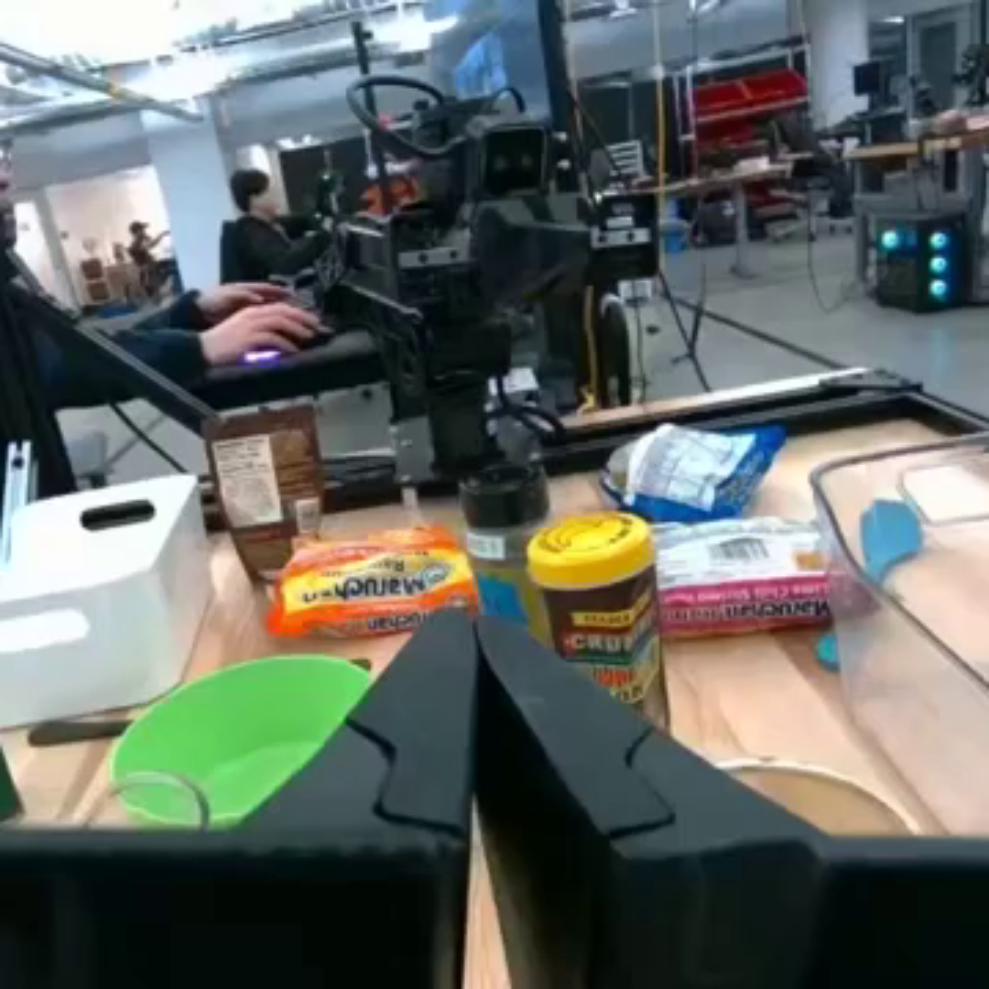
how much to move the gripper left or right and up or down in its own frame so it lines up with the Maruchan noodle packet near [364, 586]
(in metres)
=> Shift 0.029m left and 0.187m down.
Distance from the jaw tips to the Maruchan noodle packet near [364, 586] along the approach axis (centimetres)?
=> 39.9cm or so.
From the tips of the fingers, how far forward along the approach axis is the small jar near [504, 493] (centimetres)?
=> Approximately 31.7cm.
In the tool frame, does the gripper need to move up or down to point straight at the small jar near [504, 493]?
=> The gripper should go down.
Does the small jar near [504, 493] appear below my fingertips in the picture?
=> No.
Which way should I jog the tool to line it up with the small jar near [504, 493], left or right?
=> It's right for the small jar near [504, 493].
